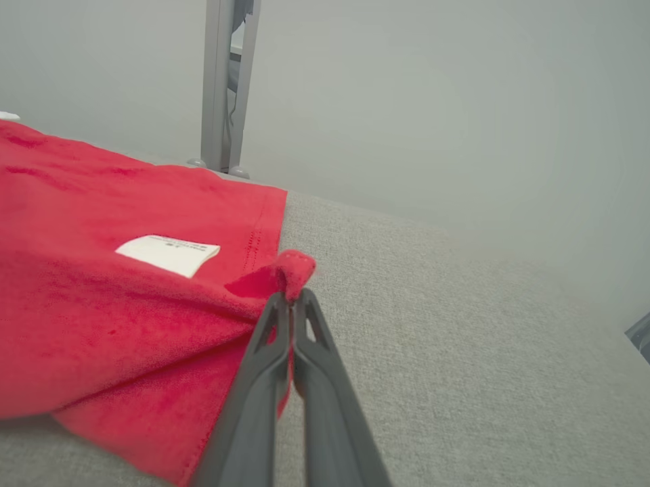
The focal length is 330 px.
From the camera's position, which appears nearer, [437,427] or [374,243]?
[437,427]

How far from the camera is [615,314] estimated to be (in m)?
0.749

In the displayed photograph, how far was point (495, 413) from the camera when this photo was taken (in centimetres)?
16.9

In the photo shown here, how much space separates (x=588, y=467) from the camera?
0.161m

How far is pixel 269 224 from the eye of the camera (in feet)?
0.764

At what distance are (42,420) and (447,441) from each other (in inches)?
6.40

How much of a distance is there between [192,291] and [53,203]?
0.130 meters

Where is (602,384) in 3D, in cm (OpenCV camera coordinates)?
(17.5, 8.9, 21.8)

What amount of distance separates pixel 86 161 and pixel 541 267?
403mm

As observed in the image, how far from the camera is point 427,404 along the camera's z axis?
159 mm

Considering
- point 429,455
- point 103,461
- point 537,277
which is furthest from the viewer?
point 537,277

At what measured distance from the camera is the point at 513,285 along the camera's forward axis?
28.5 cm

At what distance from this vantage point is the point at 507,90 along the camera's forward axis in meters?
0.526

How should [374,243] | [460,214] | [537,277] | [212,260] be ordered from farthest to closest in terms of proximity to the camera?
[460,214] → [537,277] → [374,243] → [212,260]

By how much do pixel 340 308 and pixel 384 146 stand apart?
432mm

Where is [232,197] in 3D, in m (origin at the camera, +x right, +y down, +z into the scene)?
(-0.072, -0.036, 0.256)

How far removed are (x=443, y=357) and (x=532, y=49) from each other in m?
0.502

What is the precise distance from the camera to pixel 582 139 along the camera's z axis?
56.1cm

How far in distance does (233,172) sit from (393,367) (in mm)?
503

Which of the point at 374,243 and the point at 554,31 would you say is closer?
the point at 374,243

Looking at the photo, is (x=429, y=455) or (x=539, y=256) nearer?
(x=429, y=455)

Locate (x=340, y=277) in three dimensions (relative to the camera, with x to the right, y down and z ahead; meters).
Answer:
(0.009, 0.022, 0.219)

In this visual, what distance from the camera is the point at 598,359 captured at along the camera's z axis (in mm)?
237
